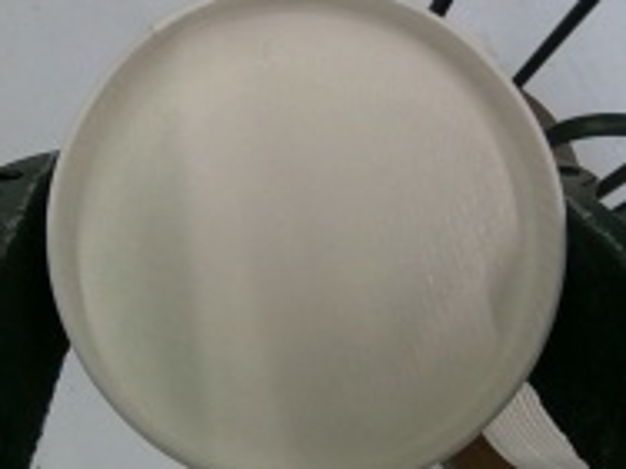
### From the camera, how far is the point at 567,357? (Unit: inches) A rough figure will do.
4

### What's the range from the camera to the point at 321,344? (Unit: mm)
92

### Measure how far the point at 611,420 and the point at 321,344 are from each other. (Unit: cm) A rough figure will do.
3

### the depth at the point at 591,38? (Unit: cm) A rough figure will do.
39

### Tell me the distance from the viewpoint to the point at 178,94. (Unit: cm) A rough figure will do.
9

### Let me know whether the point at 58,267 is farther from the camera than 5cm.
Yes

